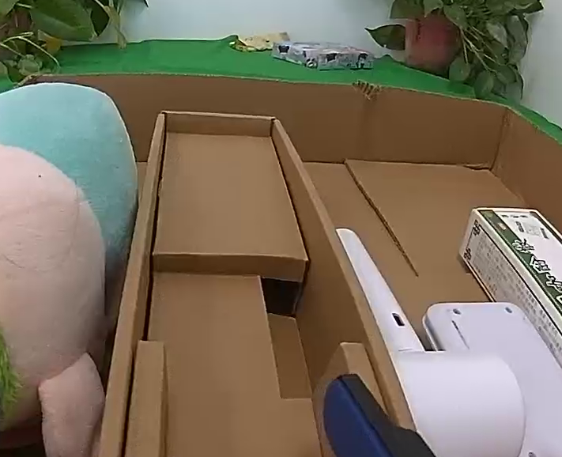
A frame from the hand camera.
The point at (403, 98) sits 415mm from the camera.
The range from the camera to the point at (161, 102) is 368mm.
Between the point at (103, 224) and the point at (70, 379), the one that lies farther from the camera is the point at (103, 224).
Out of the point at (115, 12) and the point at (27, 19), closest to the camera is the point at (27, 19).
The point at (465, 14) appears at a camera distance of 888mm.
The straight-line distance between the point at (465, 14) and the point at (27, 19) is 852mm.
